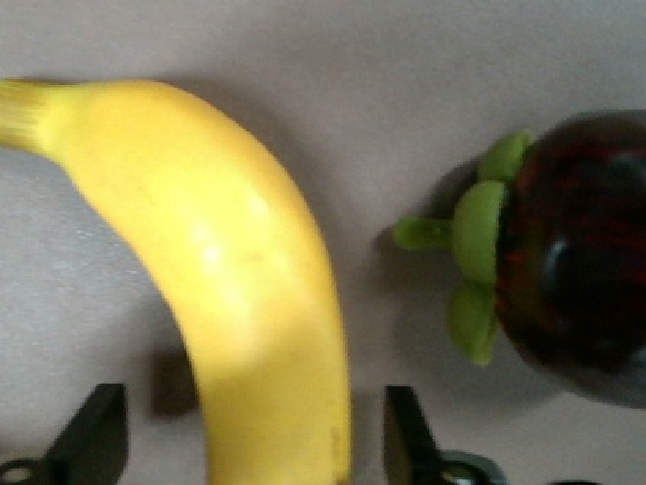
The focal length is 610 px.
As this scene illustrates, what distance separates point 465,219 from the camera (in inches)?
5.28

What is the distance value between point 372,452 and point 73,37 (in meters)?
0.14

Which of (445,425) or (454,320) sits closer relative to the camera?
(454,320)

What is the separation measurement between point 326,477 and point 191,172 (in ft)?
0.23

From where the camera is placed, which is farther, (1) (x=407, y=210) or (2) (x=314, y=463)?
(1) (x=407, y=210)

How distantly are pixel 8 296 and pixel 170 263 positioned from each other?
64 millimetres

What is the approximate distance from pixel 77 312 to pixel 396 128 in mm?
98

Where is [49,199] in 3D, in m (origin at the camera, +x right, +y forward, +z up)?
(-0.073, 0.158, 0.011)

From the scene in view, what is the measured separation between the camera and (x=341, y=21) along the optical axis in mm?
152

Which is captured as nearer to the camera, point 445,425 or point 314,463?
point 314,463

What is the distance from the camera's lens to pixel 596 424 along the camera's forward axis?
6.77 inches

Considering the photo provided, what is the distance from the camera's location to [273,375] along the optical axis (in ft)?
0.42

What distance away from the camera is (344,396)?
136mm

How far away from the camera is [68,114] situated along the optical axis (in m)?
0.13

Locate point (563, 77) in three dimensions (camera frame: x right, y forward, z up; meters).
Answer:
(0.061, 0.156, 0.042)

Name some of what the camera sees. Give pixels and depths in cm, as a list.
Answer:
- dark mangosteen [634, 259]: 11.2 cm
- banana [224, 259]: 12.5 cm

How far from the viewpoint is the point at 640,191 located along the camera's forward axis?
0.11m

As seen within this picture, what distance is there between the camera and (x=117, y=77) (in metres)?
0.15
